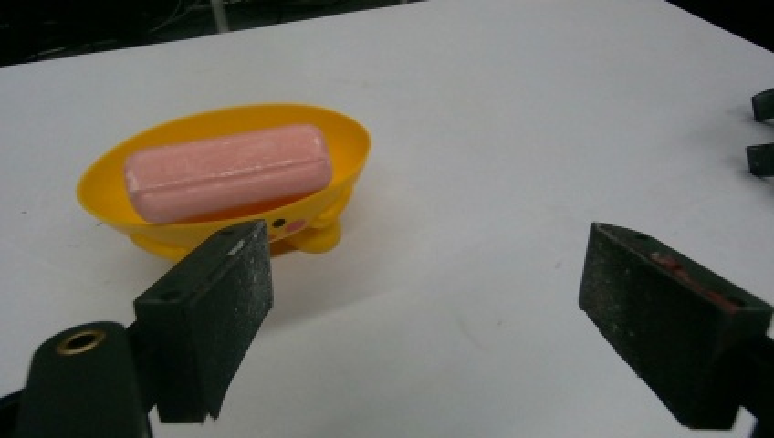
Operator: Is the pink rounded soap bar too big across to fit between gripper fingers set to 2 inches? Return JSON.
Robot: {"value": false}
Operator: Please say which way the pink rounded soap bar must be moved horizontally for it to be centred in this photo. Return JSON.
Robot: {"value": "right"}
